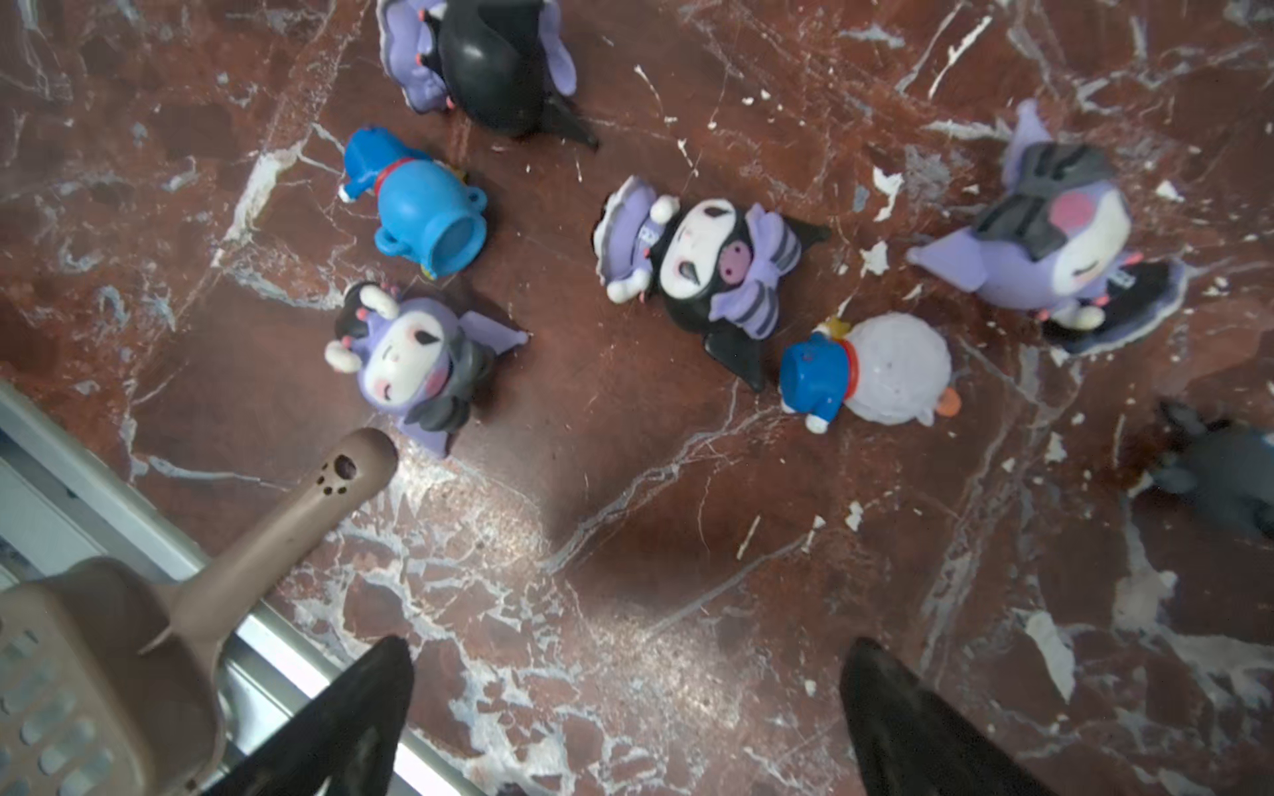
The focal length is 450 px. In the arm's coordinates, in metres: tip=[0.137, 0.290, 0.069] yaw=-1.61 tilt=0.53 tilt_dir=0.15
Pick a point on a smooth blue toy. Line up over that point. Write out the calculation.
Smooth blue toy: pixel (431, 208)
Going straight down, the gripper lands at: (634, 567)
Error right in the picture ≈ -0.059 m
Error up in the picture ≈ 0.108 m
Picture right, in the arm's axes = (cos(yaw), sin(yaw)) = (cos(-1.61), sin(-1.61)) = (-0.039, -0.999)
Picture up, in the arm's axes = (-sin(yaw), cos(yaw)) = (0.999, -0.039)
Move = error right × picture right + error up × picture up = -0.059 × (-0.039, -0.999) + 0.108 × (0.999, -0.039) = (0.110, 0.055) m
Goal = tip + move = (0.137, 0.290) + (0.110, 0.055) = (0.247, 0.345) m
Length of the move = √(0.110² + 0.055²) = 0.123 m
Lined up to begin with (within 0.02 m)? 0.123 ≥ 0.02, so no
